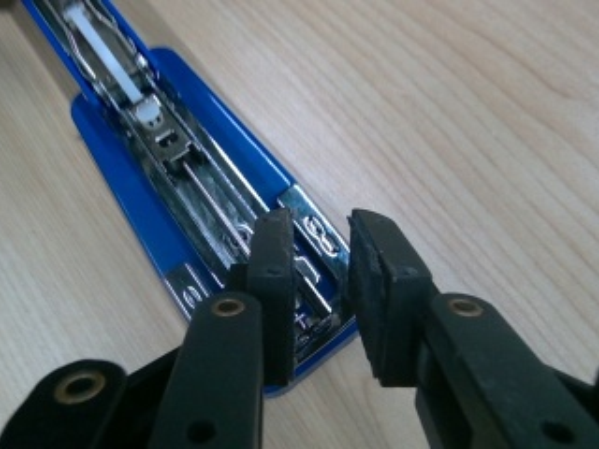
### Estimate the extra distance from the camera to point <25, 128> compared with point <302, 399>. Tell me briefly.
1.3 in behind.

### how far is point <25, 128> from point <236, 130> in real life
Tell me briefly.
About 3.5 in, straight-line.

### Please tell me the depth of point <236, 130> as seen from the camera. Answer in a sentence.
That's 5.8 in.

